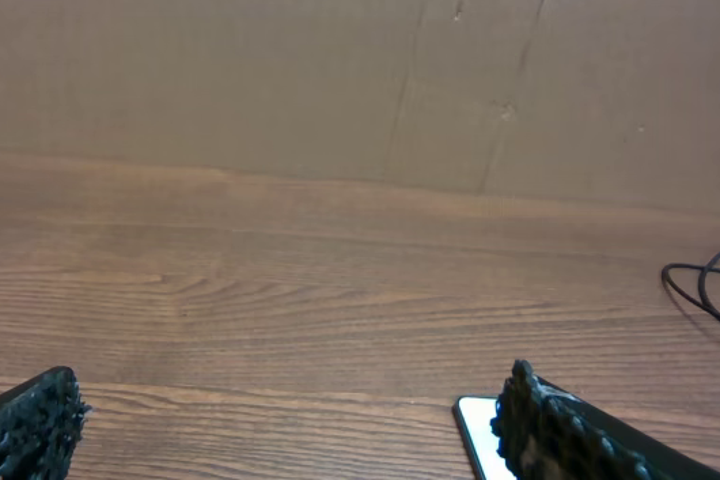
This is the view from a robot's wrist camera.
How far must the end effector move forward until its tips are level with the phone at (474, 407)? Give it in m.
~0.147 metres
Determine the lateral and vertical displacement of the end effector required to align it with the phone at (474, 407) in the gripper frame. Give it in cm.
12.1 centimetres right, 16.4 centimetres down
